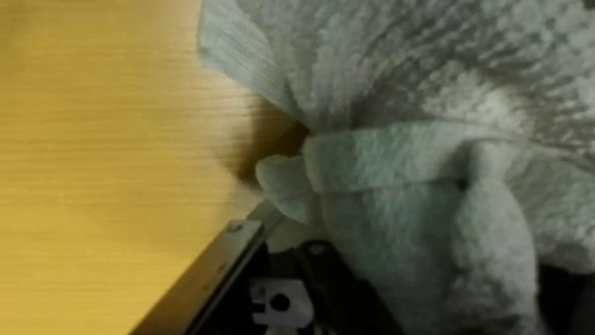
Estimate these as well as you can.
<question>what depth is the point at x=69, y=265 at
(in centimeters)</question>
<answer>Looks like 32.3 cm.</answer>
<question>depth from camera for the point at x=112, y=34
(in centimeters)</question>
<answer>Depth: 23.7 cm.</answer>
<question>From this vantage point, how far off is the point at x=152, y=311 in centimeters?</question>
<answer>Close to 9.8 cm.</answer>
